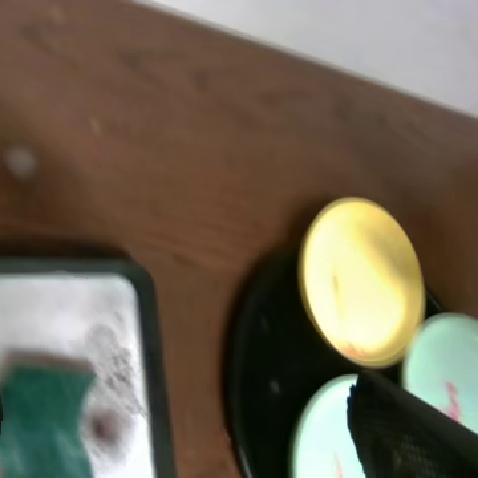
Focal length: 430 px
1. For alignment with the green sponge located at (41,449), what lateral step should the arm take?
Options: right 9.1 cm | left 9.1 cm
left 9.1 cm
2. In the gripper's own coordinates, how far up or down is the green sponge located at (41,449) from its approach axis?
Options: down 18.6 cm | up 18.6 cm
down 18.6 cm
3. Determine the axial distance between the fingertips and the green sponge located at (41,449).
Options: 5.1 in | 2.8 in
5.1 in
